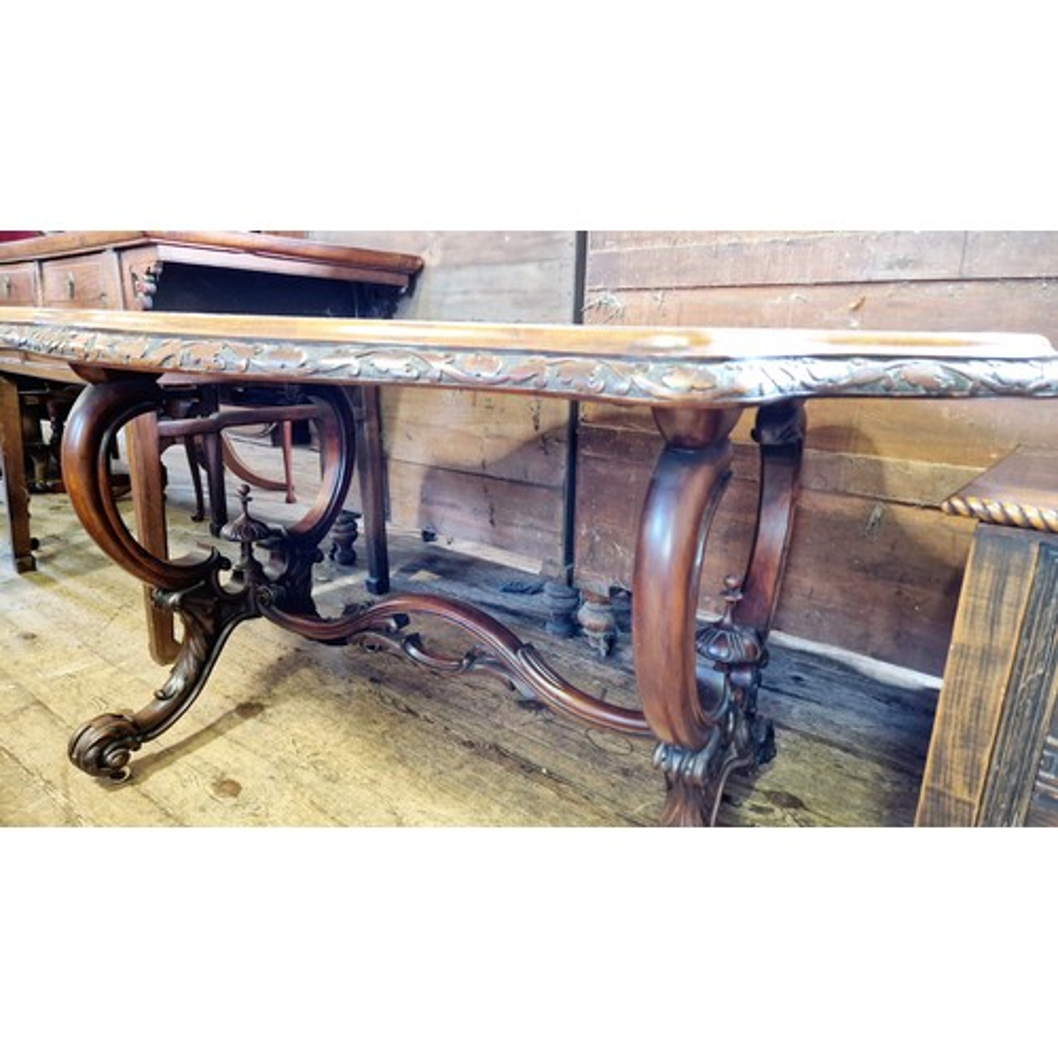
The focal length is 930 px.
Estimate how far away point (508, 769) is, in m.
1.598
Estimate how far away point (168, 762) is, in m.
1.593
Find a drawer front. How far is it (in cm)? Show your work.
Position in the image: (81, 282)
Edge pixels: (45, 280), (113, 284)
Size in pixels = sqrt((113 - 45)^2 + (284 - 280)^2) = 68 px
Actual size ≈ 14.3 cm
Depth = focal length * actual size / size in pixels = 930 * 14.3 / 68 = 195.6 cm
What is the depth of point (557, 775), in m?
1.588
